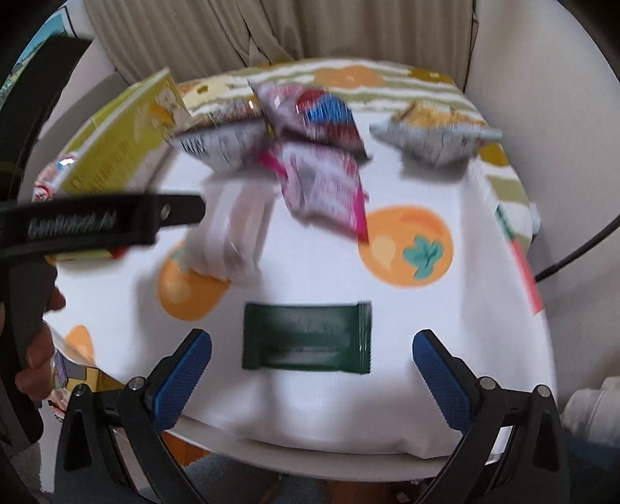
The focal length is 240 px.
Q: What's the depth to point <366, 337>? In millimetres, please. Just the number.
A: 157
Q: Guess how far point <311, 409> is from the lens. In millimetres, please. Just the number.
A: 141
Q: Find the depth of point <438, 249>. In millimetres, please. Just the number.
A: 183
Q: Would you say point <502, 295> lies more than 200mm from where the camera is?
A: No.
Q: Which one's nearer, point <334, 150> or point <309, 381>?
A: point <309, 381>
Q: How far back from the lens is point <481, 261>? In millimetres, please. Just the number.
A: 153
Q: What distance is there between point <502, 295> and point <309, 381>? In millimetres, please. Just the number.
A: 145
